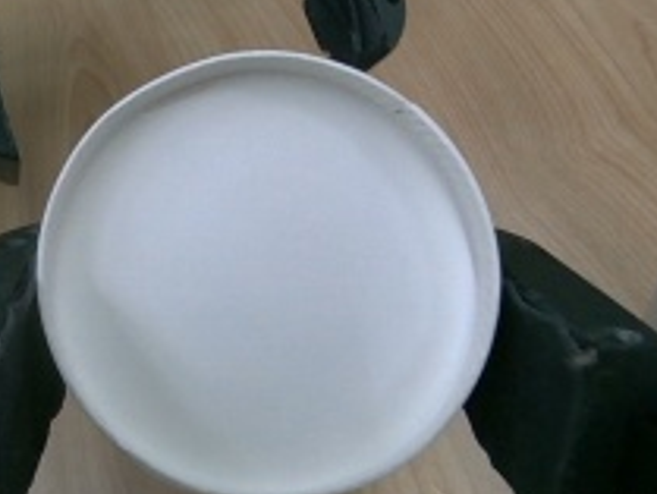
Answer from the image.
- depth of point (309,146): 8.3cm
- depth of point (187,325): 7.9cm
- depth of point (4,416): 6.6cm
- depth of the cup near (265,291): 8.0cm
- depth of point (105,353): 7.7cm
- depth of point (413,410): 8.0cm
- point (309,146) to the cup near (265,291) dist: 1.8cm
